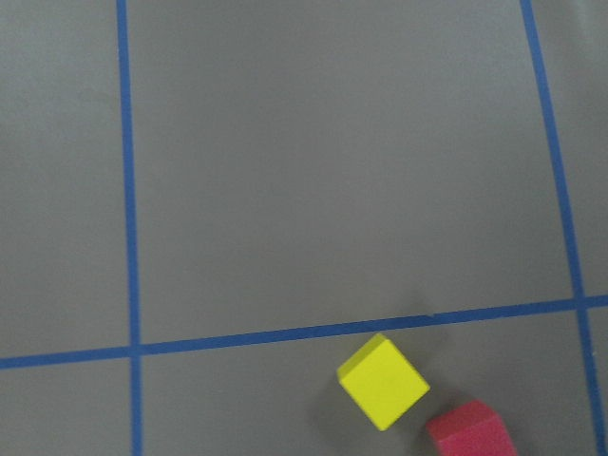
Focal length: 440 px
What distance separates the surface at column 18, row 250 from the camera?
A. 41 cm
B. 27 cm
A.
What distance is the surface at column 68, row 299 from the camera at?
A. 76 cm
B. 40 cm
B.
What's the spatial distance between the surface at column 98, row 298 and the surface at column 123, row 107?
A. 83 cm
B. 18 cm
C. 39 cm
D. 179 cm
B.
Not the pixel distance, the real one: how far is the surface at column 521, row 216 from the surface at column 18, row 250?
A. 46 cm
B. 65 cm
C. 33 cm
A.
